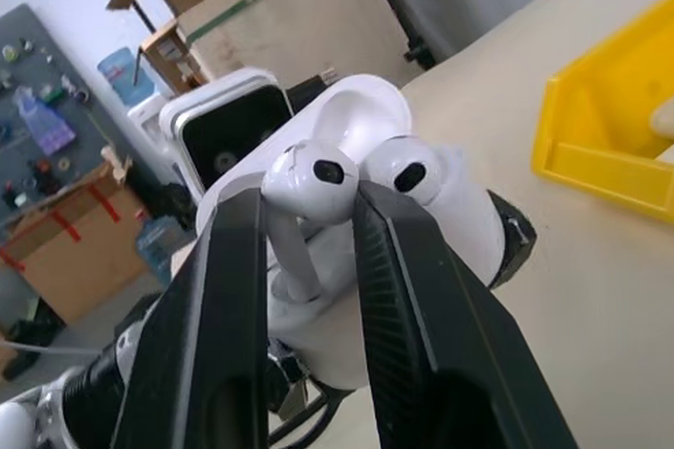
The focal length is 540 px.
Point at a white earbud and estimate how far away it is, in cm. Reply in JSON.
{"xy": [310, 183], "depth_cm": 9.5}
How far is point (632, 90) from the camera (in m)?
0.37
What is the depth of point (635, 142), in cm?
36.7
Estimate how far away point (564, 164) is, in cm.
35.8
